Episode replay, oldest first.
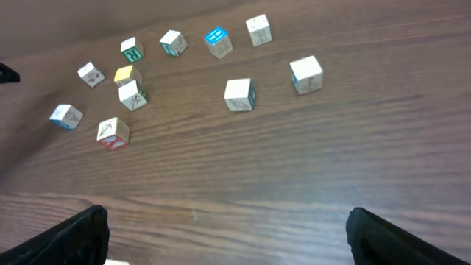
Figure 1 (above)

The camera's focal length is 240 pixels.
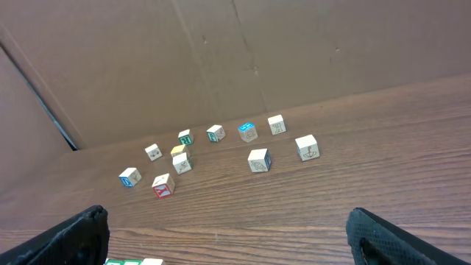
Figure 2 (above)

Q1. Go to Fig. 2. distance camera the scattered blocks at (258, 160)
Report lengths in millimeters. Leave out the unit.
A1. 408

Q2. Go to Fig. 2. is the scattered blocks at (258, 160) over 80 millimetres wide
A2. no

